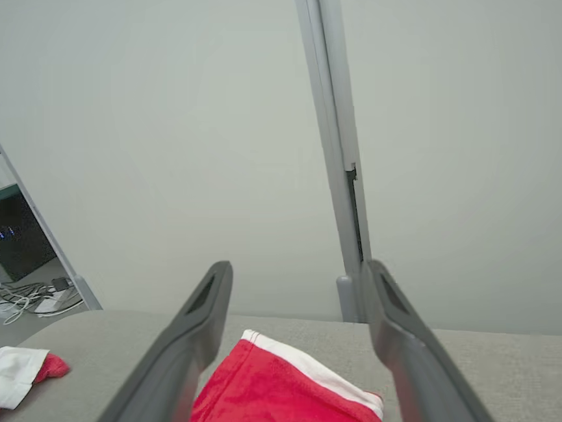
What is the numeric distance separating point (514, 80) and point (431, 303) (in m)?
0.437

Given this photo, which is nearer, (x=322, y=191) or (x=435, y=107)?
(x=435, y=107)

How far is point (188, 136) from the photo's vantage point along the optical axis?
0.715 m

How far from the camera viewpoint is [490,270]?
1.908ft

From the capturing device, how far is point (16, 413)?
38.8 centimetres

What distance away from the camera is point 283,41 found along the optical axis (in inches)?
22.03

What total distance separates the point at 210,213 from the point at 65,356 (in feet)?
1.312

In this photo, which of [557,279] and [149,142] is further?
[149,142]

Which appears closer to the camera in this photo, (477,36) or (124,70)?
(477,36)

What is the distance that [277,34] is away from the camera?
55.8cm

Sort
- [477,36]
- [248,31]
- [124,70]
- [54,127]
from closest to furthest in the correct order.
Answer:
[477,36]
[248,31]
[124,70]
[54,127]

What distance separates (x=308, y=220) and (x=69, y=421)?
498mm

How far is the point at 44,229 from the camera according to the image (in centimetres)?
106.0

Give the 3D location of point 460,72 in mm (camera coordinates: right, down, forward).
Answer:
(272, -210, 477)

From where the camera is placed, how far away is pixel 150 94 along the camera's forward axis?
70.4 centimetres

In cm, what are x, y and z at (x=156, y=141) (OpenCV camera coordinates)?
(-28.7, -16.1, 75.3)

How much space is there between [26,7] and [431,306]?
3.630 ft

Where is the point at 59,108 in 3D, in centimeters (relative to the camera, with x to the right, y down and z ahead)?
(-56.1, -26.0, 81.9)

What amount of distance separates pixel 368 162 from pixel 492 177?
205mm

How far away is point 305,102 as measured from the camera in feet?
1.938

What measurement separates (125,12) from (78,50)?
0.559ft

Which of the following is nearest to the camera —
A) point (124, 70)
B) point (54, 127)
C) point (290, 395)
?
point (290, 395)

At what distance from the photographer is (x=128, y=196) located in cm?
86.5
